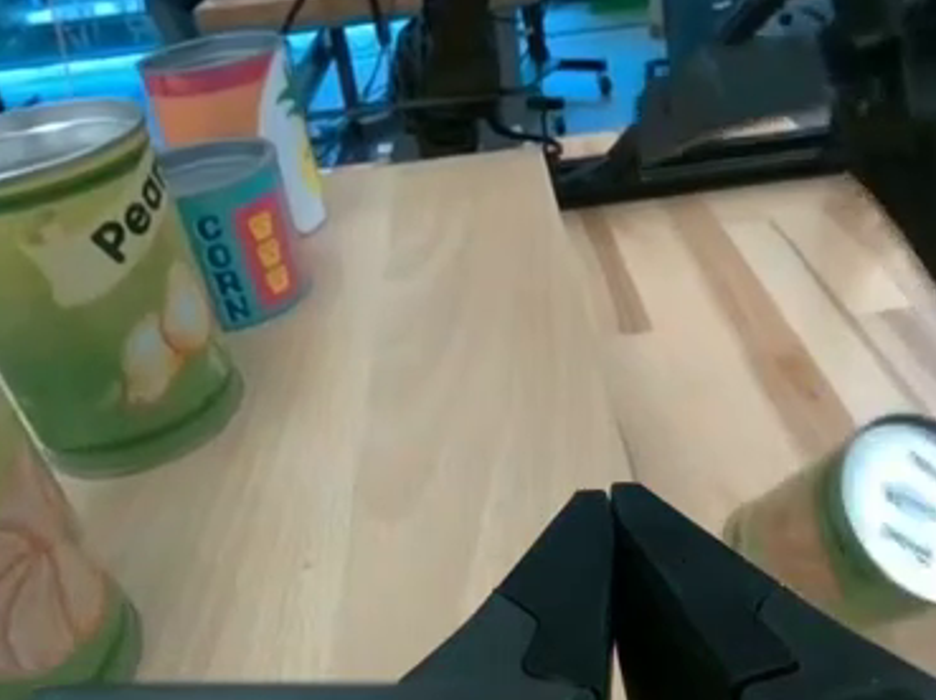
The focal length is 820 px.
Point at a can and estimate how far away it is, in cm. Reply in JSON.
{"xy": [31, 188], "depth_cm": 20.5}
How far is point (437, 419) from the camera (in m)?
0.264
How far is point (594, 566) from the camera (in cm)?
8.0
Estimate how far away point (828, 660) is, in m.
0.061
